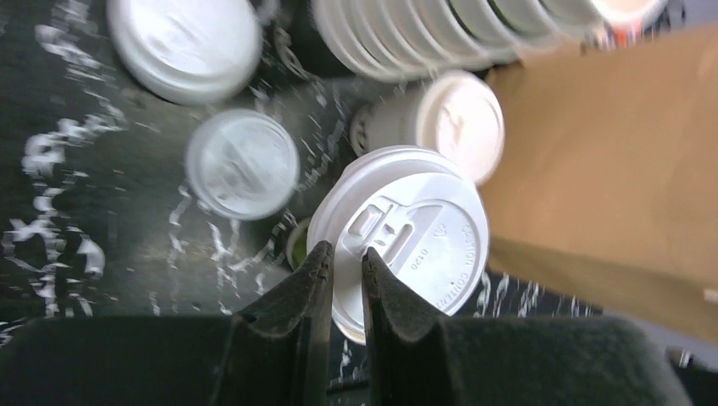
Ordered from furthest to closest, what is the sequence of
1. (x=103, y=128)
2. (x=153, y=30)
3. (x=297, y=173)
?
1. (x=297, y=173)
2. (x=103, y=128)
3. (x=153, y=30)

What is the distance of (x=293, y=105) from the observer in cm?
31.9

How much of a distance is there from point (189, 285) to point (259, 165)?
0.11m

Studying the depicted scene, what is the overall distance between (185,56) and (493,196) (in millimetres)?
269

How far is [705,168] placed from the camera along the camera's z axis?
21.9 centimetres

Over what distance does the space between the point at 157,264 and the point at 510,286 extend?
0.46 metres

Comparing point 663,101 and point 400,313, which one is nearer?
point 400,313

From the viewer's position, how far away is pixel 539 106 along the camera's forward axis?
352 mm

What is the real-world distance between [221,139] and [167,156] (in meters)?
0.04

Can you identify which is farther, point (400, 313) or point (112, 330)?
point (400, 313)

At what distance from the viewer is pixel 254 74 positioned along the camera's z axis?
297mm

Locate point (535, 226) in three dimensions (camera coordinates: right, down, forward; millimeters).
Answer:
(144, 16, 287)

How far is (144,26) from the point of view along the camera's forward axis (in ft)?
0.68

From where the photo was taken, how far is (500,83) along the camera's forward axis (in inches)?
16.60

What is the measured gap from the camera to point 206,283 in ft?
0.99

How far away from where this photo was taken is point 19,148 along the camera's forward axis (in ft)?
0.75

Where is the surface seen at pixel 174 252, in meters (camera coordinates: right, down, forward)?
(-0.139, 0.036, 0.285)

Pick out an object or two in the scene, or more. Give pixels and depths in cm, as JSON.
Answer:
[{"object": "lid", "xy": [423, 228], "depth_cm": 15.9}, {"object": "green cup", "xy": [296, 244], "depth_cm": 33.5}]
